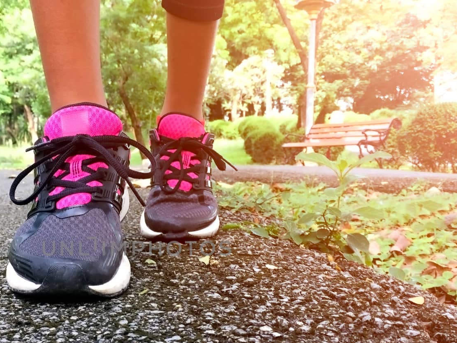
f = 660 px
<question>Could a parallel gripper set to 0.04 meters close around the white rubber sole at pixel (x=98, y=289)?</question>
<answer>no</answer>
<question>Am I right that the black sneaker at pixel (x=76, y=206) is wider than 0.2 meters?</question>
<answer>no</answer>
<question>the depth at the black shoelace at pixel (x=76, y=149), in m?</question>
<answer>0.552 meters</answer>
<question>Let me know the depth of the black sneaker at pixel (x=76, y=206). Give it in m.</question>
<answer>0.533 meters</answer>
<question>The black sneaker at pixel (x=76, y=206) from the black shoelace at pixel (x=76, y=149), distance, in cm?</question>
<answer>5.3 centimeters</answer>
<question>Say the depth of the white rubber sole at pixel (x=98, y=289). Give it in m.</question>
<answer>0.493 meters</answer>
